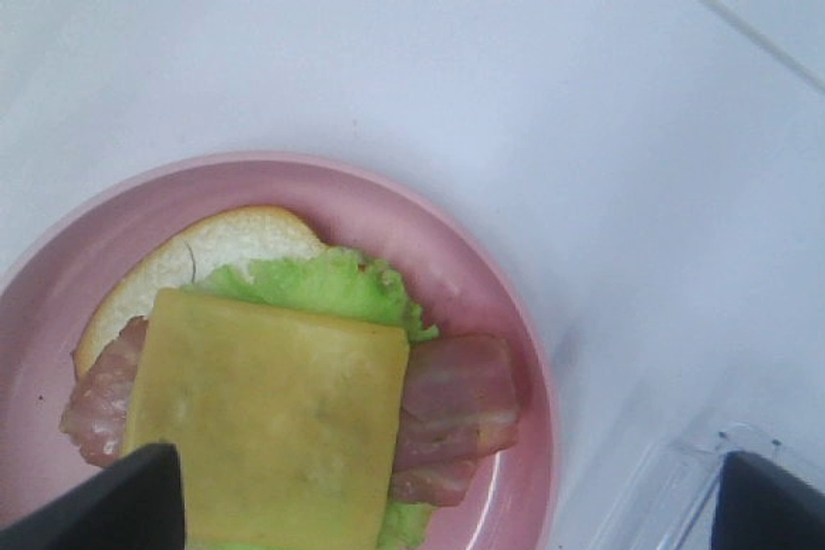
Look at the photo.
To pick up the cheese at column 276, row 401, how wide is it across? Report lengths in mm. Answer: 86 mm.
What is the depth value of the cheese at column 276, row 401? Report lengths in mm. Answer: 239 mm.
